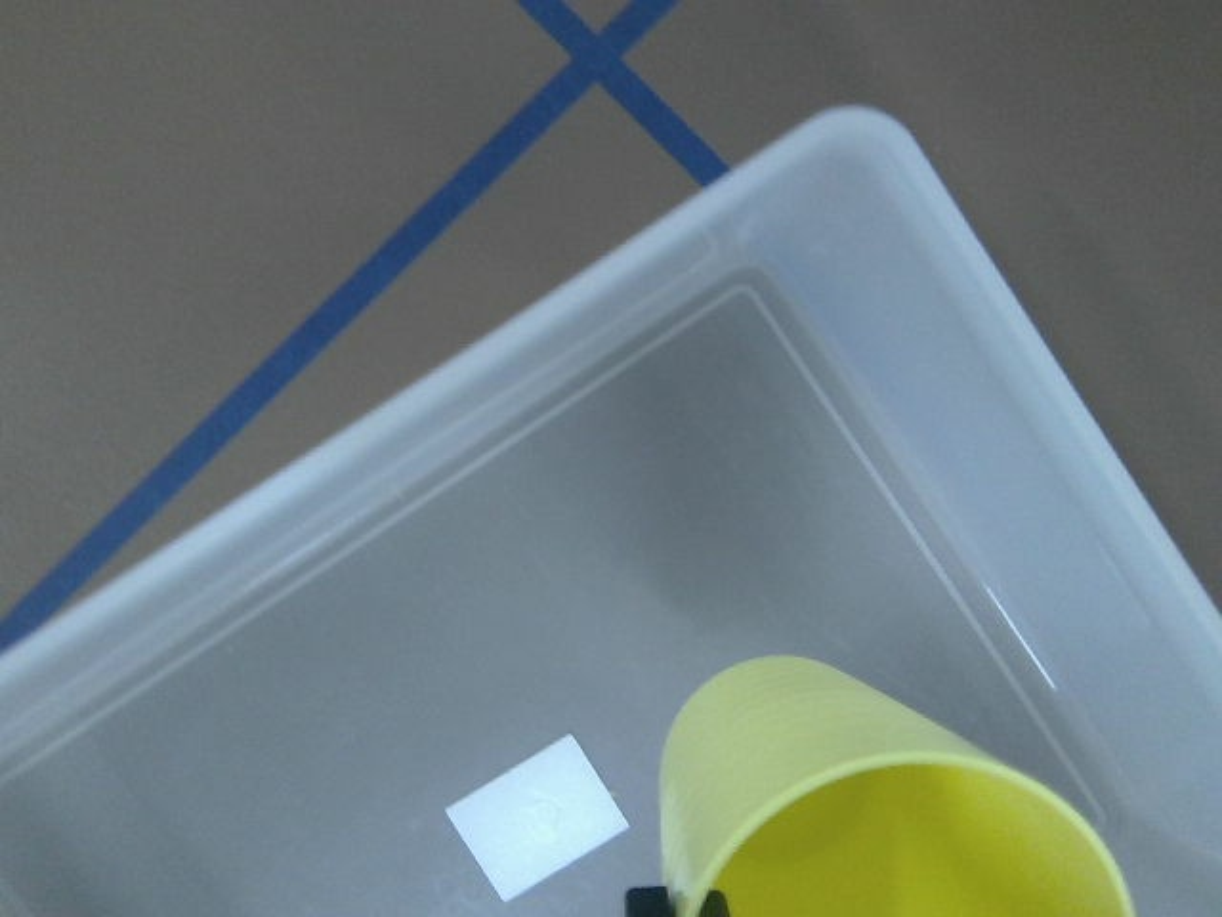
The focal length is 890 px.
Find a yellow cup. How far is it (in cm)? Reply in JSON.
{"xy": [869, 805], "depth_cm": 22.7}
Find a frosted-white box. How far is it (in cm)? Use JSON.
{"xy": [898, 365], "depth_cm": 23.5}
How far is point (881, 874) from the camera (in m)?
0.216
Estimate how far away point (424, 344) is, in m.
0.270
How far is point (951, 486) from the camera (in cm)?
25.9
